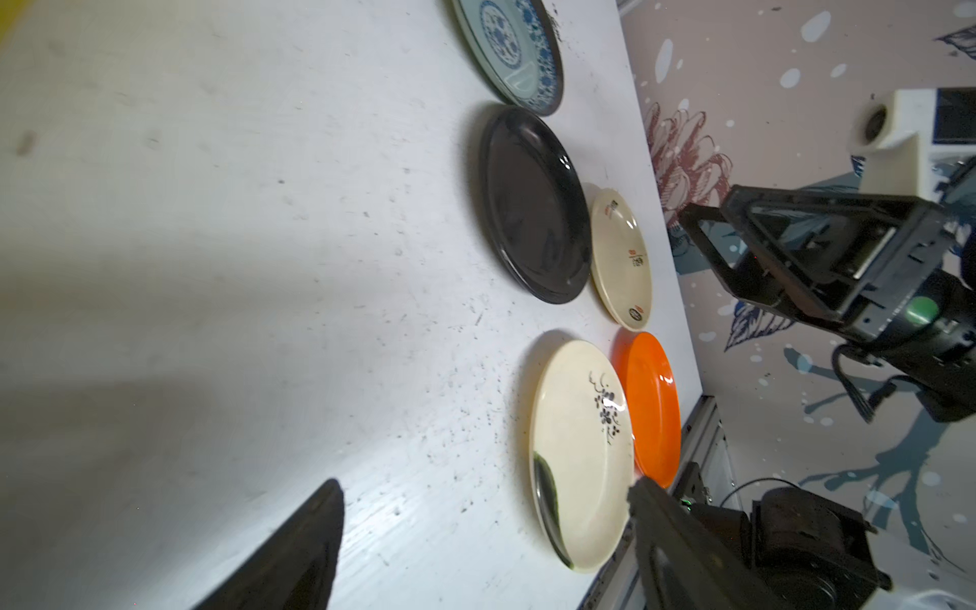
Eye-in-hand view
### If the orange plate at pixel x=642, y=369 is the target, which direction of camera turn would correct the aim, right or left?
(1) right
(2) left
(1)

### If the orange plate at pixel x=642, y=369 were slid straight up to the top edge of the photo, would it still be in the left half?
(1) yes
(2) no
(2)

